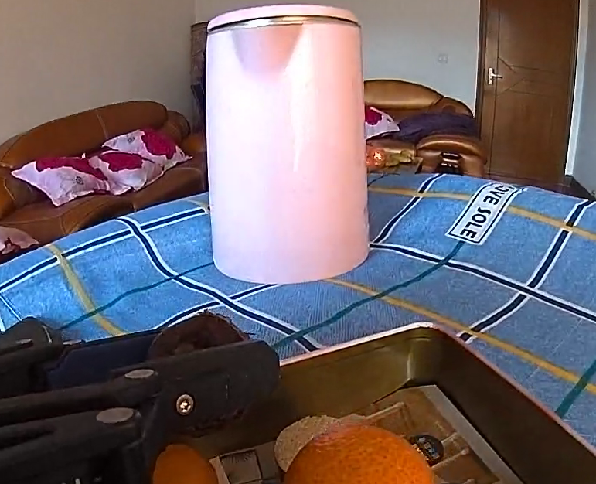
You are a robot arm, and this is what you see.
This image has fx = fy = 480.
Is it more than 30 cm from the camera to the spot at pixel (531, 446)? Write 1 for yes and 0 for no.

0

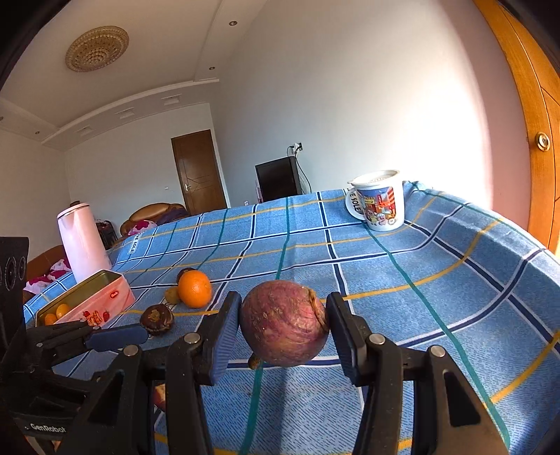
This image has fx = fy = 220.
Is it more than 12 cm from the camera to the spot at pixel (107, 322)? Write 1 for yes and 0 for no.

1

